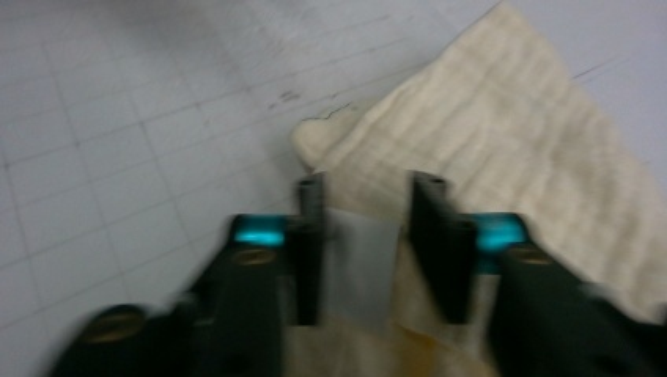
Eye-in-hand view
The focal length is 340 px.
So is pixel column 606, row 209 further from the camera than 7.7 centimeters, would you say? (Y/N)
Y

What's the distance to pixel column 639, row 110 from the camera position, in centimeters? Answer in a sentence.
Pixel column 639, row 110 has a depth from the camera of 19.7 centimeters.

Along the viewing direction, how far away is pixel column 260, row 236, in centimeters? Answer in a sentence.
In this image, the depth of pixel column 260, row 236 is roughly 7.3 centimeters.

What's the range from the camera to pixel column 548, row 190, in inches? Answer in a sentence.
The camera sees pixel column 548, row 190 at a depth of 5.8 inches.

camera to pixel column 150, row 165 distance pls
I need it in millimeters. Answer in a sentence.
In camera coordinates, pixel column 150, row 165 has a depth of 136 millimeters.

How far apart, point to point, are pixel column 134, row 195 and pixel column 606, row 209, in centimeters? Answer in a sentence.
A straight line from pixel column 134, row 195 to pixel column 606, row 209 would be 20.2 centimeters long.

